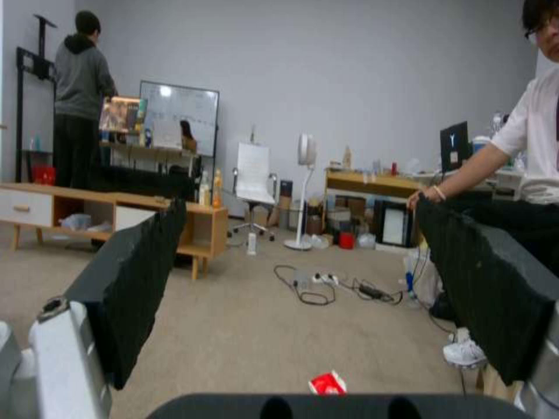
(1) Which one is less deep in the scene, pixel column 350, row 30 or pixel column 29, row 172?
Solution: pixel column 29, row 172
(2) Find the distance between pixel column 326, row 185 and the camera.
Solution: roughly 4.14 metres
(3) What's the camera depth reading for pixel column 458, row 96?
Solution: roughly 4.61 metres
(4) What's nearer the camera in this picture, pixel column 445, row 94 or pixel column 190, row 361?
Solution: pixel column 190, row 361
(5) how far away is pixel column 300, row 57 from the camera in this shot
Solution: roughly 4.90 metres
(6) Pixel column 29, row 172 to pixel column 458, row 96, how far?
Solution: roughly 6.28 metres
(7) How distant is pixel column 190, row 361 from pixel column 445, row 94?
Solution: roughly 5.01 metres
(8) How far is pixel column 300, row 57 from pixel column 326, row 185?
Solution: roughly 1.90 metres
